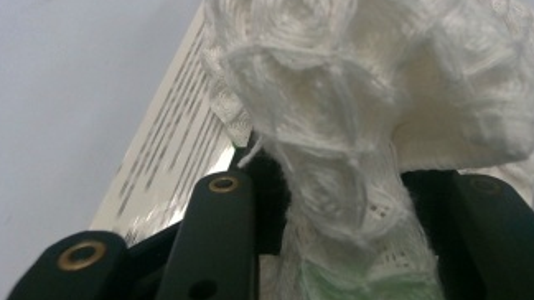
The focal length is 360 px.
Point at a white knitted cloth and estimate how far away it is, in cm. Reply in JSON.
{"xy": [376, 65], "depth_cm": 6.5}
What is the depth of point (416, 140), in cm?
7.4
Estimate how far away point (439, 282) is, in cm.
7.5
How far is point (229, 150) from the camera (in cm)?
9.7
